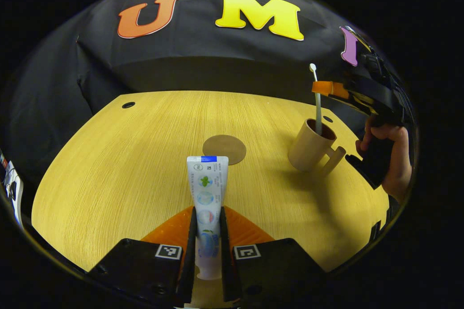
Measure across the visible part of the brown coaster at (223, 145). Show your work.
Physical size ≈ 8.8 cm
Edges: (205, 140), (244, 156)
Apparent size = √((244 - 205)² + (156 - 140)²) = 42 px
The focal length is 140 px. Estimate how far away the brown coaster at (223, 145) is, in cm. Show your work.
Distance from the camera = focal length × physical size / apparent size = 140 × 8.8 / 42 = 29.3 cm
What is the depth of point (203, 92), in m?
0.499
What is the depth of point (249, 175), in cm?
24.0
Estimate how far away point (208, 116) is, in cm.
37.0
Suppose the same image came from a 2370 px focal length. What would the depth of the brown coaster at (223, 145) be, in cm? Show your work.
Distance from the camera = focal length × physical size / apparent size = 2370 × 8.8 / 42 = 496.6 cm
